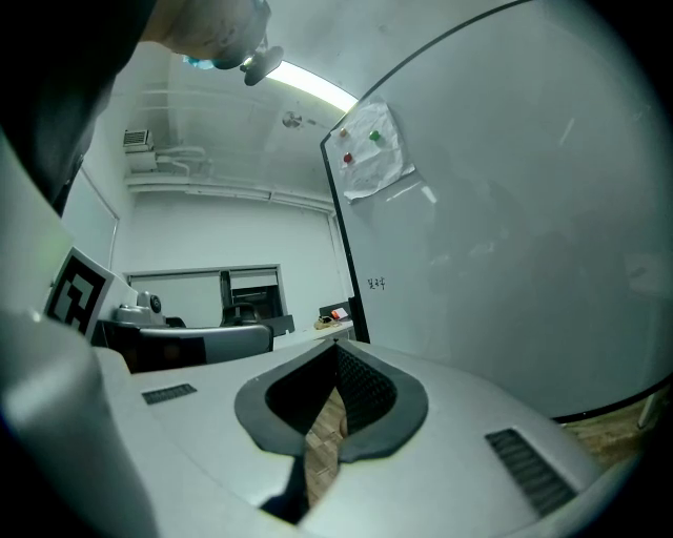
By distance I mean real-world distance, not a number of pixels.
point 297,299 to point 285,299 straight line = 0.6 ft
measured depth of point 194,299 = 5.5 ft
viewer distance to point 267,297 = 7.6 ft
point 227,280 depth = 6.5 ft
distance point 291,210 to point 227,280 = 5.1 ft
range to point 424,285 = 0.9 ft
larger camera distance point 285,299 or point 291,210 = Point 291,210
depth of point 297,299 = 7.8 ft
